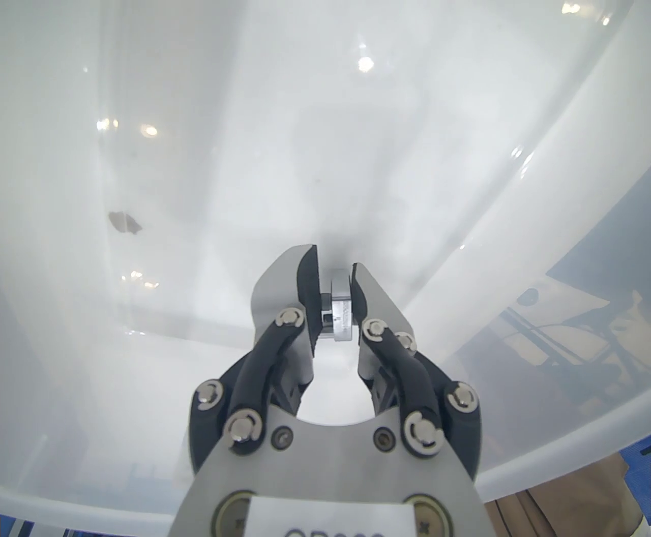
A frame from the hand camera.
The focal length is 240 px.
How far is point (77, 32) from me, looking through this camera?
8.6 cm.
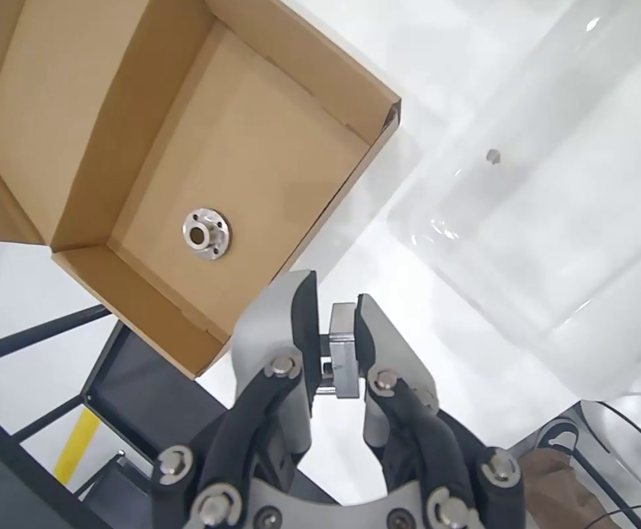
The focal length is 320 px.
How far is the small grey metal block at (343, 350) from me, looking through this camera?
11.7 cm.
